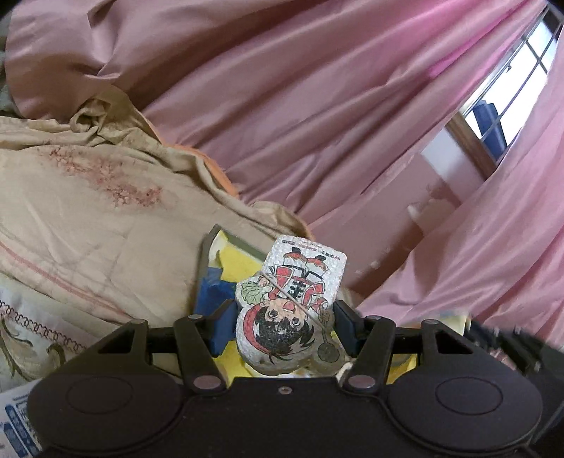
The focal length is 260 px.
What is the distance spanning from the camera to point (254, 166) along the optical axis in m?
0.493

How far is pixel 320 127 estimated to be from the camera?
47.7 cm

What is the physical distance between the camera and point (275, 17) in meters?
0.332

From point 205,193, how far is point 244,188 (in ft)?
0.302

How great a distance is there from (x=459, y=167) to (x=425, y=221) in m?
0.201

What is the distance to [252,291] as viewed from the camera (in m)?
0.133

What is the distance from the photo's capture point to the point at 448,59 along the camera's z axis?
428 mm

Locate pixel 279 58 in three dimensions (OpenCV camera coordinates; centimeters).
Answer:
(-1.1, -32.6, 38.2)

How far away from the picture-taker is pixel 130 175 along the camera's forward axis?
0.340 metres

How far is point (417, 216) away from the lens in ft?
2.253

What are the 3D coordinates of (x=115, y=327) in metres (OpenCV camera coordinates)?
(-0.137, 0.067, 0.172)

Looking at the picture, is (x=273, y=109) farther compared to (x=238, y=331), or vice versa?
(x=273, y=109)

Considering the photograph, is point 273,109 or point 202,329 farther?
point 273,109

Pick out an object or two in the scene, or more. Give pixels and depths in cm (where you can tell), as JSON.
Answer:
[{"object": "beige embroidered quilt", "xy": [88, 197], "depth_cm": 24.6}, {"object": "cartoon boy", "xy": [293, 299], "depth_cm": 13.1}, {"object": "window", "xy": [508, 102]}]

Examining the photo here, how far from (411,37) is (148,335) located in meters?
0.696

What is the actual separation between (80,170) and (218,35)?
0.950 feet

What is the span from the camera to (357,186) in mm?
585
